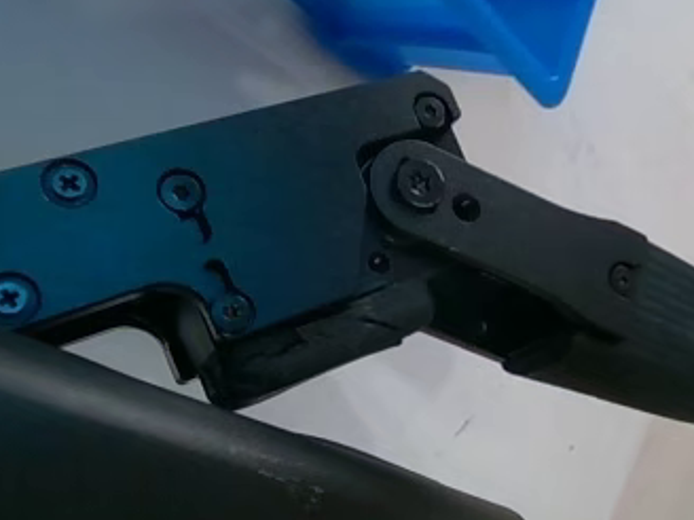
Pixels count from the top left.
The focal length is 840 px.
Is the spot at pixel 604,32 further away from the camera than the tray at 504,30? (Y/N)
Y
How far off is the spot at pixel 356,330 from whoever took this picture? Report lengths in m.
Maybe 0.086 metres.
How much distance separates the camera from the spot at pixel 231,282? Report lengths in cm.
Estimated at 8.1 centimetres.
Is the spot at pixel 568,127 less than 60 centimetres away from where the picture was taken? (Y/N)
Y
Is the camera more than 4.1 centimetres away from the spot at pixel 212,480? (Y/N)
Y
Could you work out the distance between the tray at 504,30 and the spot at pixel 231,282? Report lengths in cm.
Around 15.7 centimetres.
